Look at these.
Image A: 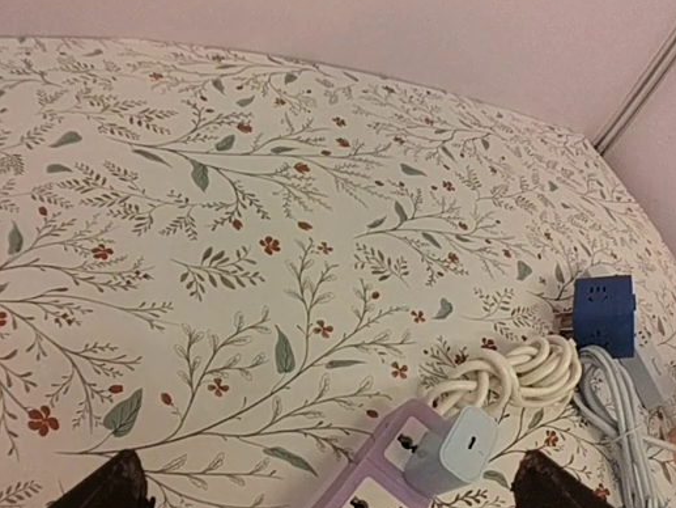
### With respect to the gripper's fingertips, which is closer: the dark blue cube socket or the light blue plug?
light blue plug

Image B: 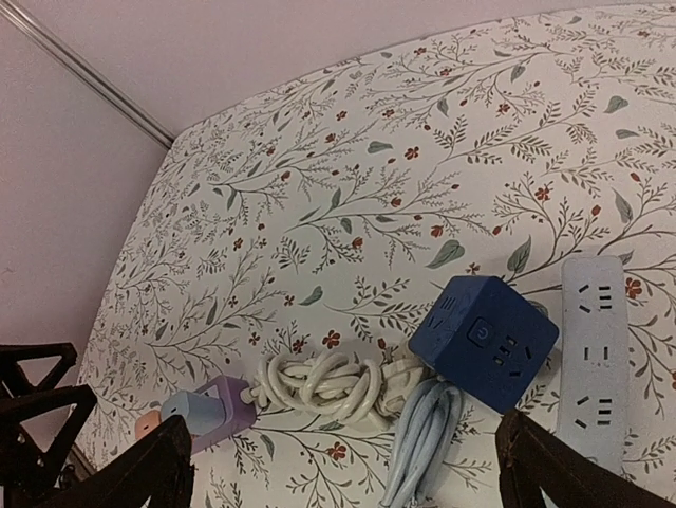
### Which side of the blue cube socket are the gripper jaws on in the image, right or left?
left

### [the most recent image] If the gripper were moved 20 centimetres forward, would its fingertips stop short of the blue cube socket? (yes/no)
no

